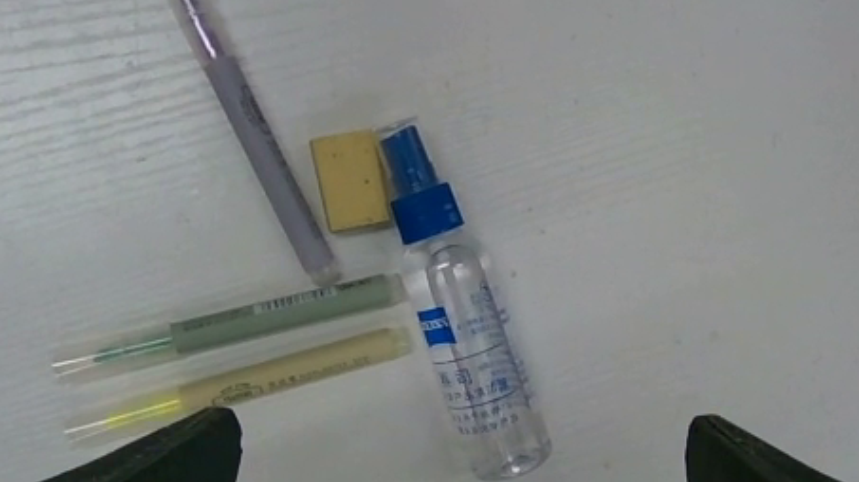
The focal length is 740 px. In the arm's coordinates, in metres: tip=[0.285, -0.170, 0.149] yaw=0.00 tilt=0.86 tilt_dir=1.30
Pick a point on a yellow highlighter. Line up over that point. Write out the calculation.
Yellow highlighter: pixel (344, 357)
Spot straight below the gripper: (366, 365)
Error right in the picture ≈ -0.008 m
Error up in the picture ≈ 0.003 m
Picture right, in the arm's axes = (cos(yaw), sin(yaw)) = (cos(0.00), sin(0.00)) = (1.000, 0.000)
Picture up, in the arm's axes = (-sin(yaw), cos(yaw)) = (0.000, 1.000)
Move = error right · picture right + error up · picture up = -0.008 · (1.000, 0.000) + 0.003 · (0.000, 1.000) = (-0.008, 0.003) m
Goal = tip + move = (0.285, -0.170) + (-0.008, 0.003) = (0.277, -0.167) m
Distance to move = √((-0.008)² + 0.003²) = 0.009 m
Lined up to begin with (within 0.02 m)? 0.009 < 0.02, so yes
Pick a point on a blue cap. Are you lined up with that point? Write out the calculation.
Blue cap: pixel (423, 207)
Spot straight below the gripper: (366, 365)
Error right in the picture ≈ 0.017 m
Error up in the picture ≈ 0.055 m
Picture right, in the arm's axes = (cos(yaw), sin(yaw)) = (cos(0.00), sin(0.00)) = (1.000, 0.000)
Picture up, in the arm's axes = (-sin(yaw), cos(yaw)) = (0.000, 1.000)
Move = error right · picture right + error up · picture up = 0.017 · (1.000, 0.000) + 0.055 · (0.000, 1.000) = (0.017, 0.055) m
Goal = tip + move = (0.285, -0.170) + (0.017, 0.055) = (0.302, -0.115) m
Distance to move = √(0.017² + 0.055²) = 0.058 m
Lined up (within 0.02 m)? 0.058 ≥ 0.02, so no
